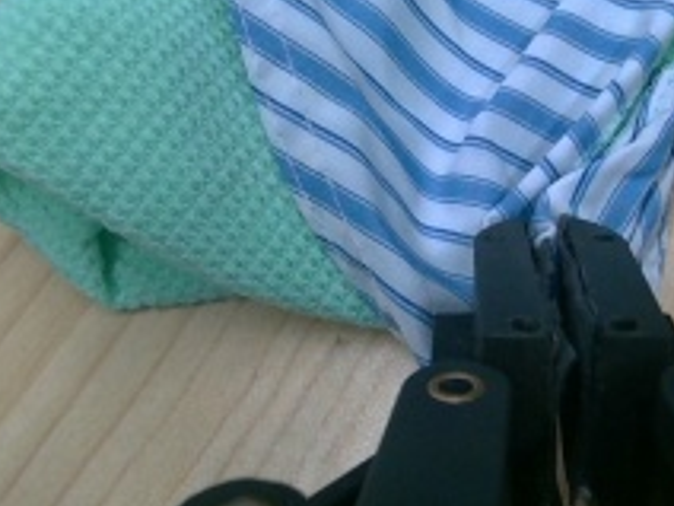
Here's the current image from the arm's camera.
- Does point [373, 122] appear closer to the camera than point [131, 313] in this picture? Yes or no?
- Yes.
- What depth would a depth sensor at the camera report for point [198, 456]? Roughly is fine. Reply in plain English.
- Approximately 12 centimeters.
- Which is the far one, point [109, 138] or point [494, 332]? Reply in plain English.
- Point [109, 138] lies farther out.
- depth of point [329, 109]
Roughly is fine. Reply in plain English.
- The camera is 11 centimeters from point [329, 109].
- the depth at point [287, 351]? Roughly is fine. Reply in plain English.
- About 12 centimeters.
